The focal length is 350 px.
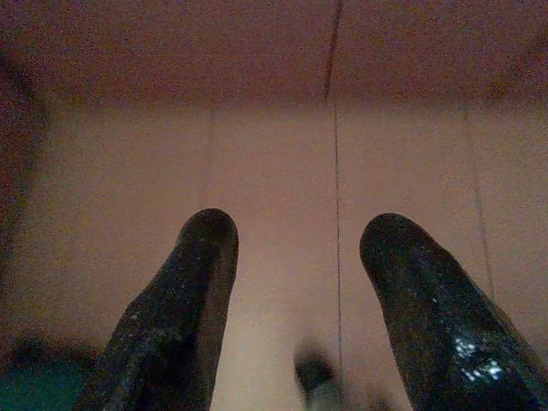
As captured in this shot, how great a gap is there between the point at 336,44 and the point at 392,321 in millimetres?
699

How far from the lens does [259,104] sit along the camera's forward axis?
847mm

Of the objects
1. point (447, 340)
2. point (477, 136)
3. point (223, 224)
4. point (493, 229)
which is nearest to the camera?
point (447, 340)

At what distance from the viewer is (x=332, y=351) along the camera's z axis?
644mm

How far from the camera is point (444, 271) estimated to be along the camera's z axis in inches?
2.72

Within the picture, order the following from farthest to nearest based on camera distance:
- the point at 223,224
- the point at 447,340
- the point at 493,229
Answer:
the point at 493,229 > the point at 223,224 > the point at 447,340

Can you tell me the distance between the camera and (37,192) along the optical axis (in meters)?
0.860

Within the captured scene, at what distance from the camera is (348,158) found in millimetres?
789

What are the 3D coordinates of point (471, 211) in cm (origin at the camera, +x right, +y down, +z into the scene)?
(40.9, 1.9, 73.1)

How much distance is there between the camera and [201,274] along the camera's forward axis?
6.9cm

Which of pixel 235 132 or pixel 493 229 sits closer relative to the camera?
pixel 493 229

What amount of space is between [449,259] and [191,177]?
0.779 m

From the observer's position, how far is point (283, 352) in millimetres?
651

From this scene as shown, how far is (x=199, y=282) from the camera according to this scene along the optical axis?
67 millimetres

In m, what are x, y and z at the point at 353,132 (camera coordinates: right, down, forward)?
(0.174, -0.165, 0.808)

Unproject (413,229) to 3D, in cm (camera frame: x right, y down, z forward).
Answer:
(3.4, 0.7, 8.7)

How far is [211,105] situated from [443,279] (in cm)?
85.8

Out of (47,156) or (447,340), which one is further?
(47,156)

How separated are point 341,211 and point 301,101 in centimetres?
29.0

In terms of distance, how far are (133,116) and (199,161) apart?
0.227m

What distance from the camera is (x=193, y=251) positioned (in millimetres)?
75

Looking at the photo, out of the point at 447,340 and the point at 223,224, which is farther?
the point at 223,224
